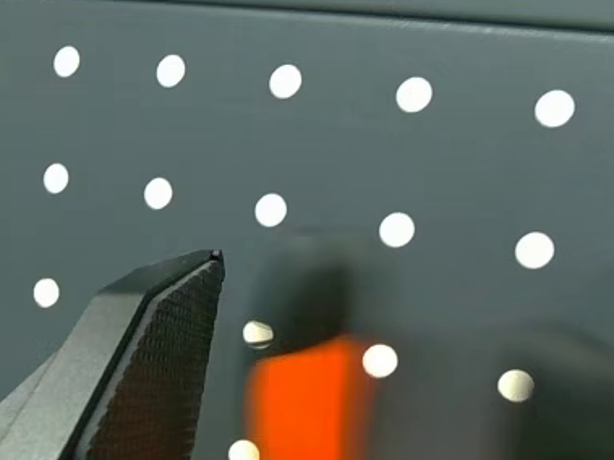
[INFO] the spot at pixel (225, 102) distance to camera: 13.5 centimetres
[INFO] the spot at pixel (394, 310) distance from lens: 12.3 centimetres
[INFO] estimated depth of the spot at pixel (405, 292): 12.2 centimetres
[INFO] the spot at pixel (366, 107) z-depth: 12.5 centimetres
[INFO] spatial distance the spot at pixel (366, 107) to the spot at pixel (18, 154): 8.3 centimetres
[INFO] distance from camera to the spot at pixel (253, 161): 13.3 centimetres
